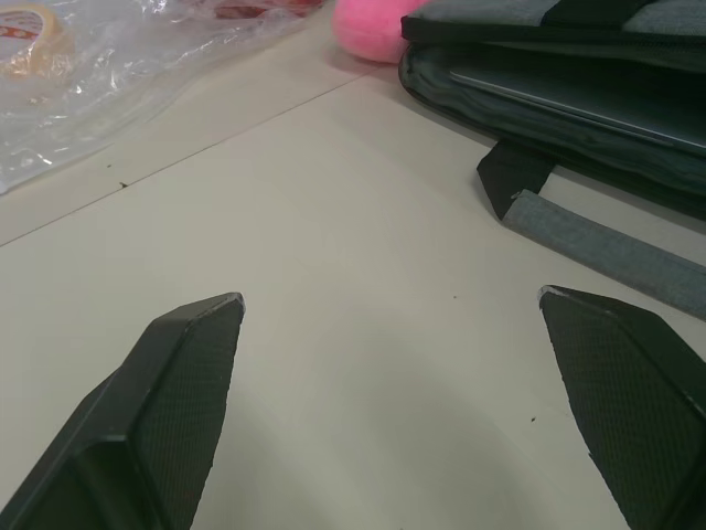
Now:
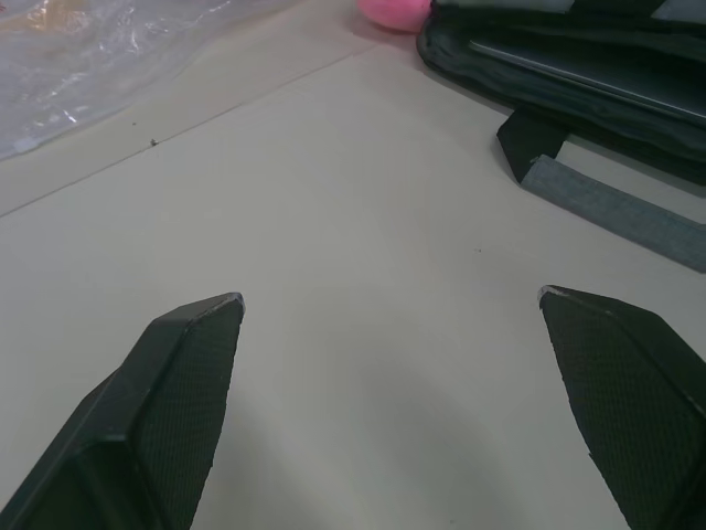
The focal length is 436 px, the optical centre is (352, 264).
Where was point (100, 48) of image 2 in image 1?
[78, 90]
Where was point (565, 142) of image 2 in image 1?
[550, 175]
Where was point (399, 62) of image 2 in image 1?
[381, 95]
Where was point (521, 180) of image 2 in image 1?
[502, 217]
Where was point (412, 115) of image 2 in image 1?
[390, 149]
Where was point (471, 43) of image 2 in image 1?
[451, 74]
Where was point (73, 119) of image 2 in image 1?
[48, 162]
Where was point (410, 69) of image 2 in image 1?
[392, 101]
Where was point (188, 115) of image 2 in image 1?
[163, 155]
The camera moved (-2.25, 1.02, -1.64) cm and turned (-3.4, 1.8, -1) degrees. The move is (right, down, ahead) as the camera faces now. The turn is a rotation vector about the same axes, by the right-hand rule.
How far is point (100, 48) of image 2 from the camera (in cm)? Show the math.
Match in image 1: (78, 90)
Lens distortion: small
Corrected for the turn = (78, 90) rotated by (3.4, -1.8, 1) degrees = (54, 50)
Shift in x = 54 − 100 = -46 px
Pixels from centre = 54 − 352 = -298 px
Depth = (focal length × move right − pixels from centre × move ahead) ÷ shift = (436 × (-2.25) − (-298) × (-1.64)) ÷ (-46) = (-981 − 488.72) ÷ (-46) = -1469.72 ÷ (-46) = 32.0 cm
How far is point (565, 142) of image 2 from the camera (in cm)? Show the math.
Match in image 1: (550, 175)
Lens distortion: small
Corrected for the turn = (550, 175) rotated by (3.4, -1.8, 1) degrees = (538, 152)
Shift in x = 538 − 565 = -27 px
Pixels from centre = 538 − 352 = 186 px
Depth = (focal length × move right − pixels from centre × move ahead) ÷ shift = (436 × (-2.25) − 186 × (-1.64)) ÷ (-27) = (-981 − (-305.04)) ÷ (-27) = -675.96 ÷ (-27) = 25.0 cm
